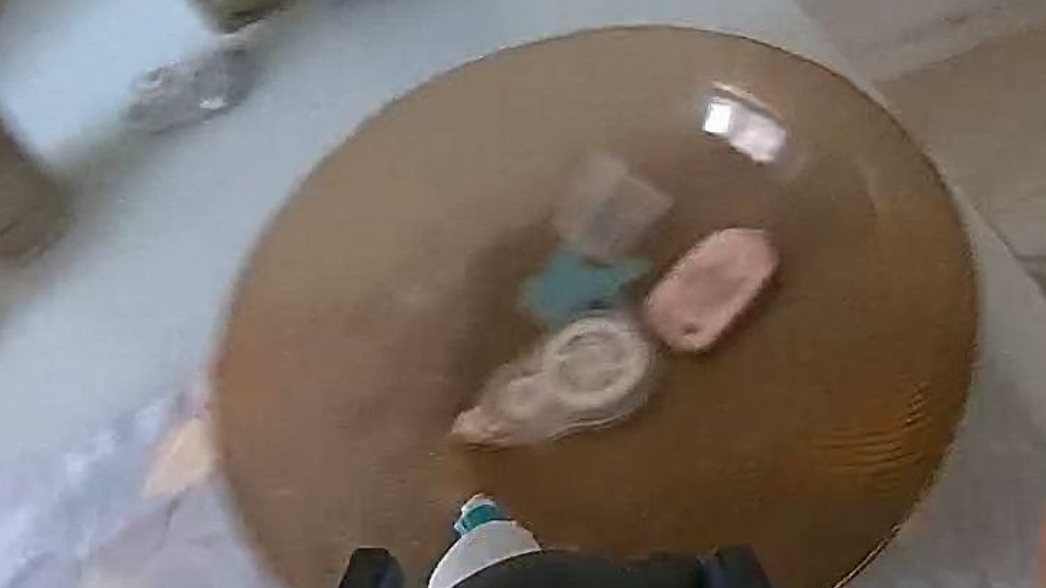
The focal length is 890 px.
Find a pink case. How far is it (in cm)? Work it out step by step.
Location: (713, 292)
Opposite edges: (660, 341), (768, 233)
Apparent span = sqrt((768 - 660)^2 + (341 - 233)^2) = 153 px
Physical span ≈ 6.1 cm
Distance from the camera = focal length * physical span / apparent span = 890 * 6.1 / 153 = 35.5 cm
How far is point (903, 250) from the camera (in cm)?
28.9
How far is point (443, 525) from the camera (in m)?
0.321
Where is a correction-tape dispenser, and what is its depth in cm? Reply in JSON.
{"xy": [569, 383], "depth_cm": 33.5}
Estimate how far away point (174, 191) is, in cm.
50.1
